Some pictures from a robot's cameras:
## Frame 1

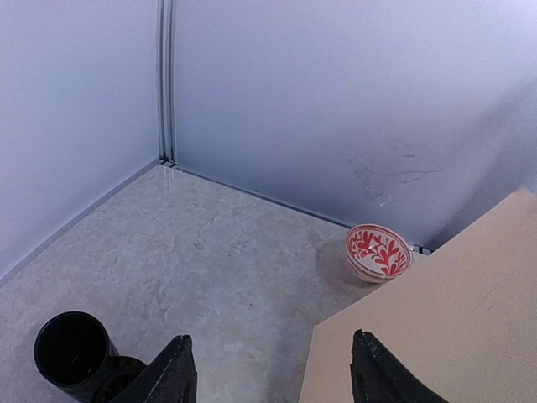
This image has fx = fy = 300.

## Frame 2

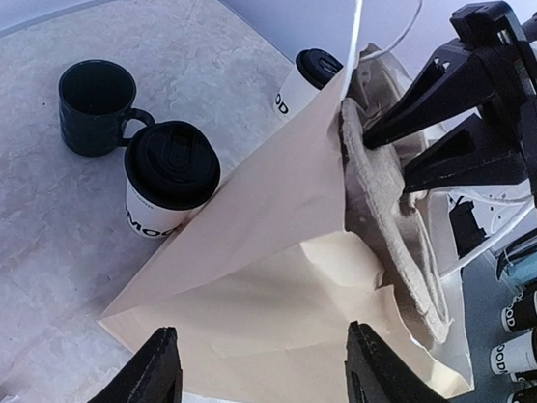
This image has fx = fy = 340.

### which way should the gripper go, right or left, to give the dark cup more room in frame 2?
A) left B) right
B)

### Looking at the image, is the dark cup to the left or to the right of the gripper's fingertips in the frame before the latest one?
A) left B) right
A)

